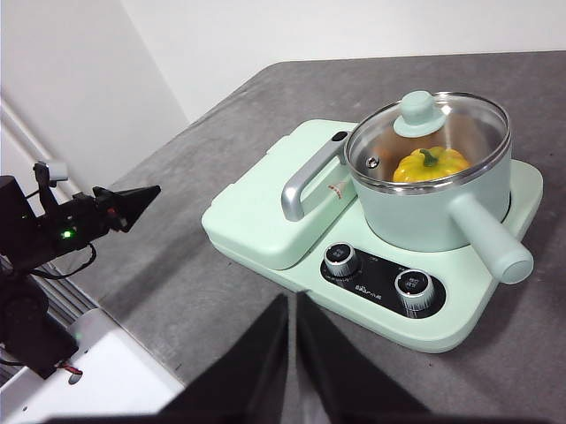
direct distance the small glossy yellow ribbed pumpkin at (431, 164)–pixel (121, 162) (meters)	1.36
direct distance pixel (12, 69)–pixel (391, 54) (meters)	1.13
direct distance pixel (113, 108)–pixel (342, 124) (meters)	1.14
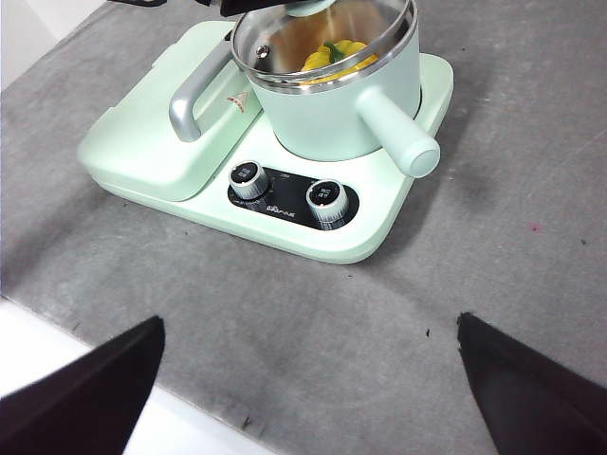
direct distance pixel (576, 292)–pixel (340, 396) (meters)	0.20
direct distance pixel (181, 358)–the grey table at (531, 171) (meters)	0.36
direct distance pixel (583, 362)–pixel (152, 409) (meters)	0.34
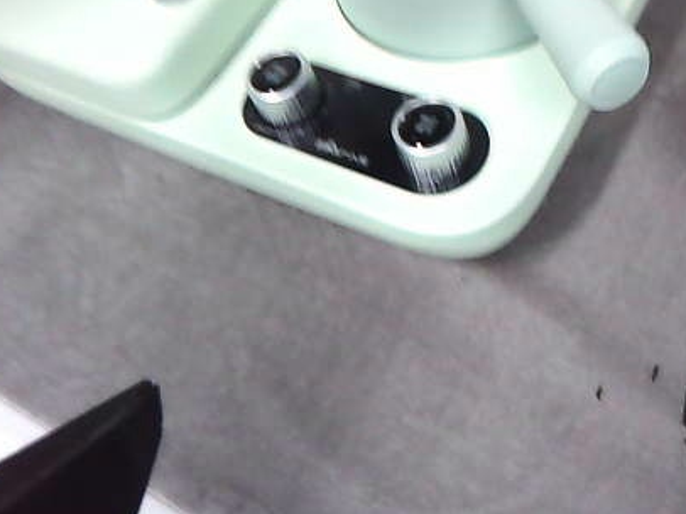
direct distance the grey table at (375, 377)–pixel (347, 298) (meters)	0.05
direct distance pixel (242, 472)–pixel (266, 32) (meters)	0.23
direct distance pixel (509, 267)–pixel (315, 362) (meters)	0.11
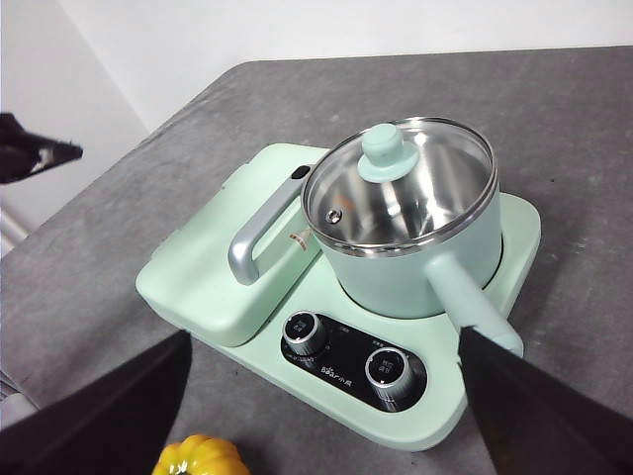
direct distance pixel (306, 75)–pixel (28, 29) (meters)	0.87
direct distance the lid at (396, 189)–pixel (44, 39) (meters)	1.33
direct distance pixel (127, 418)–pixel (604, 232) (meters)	0.46
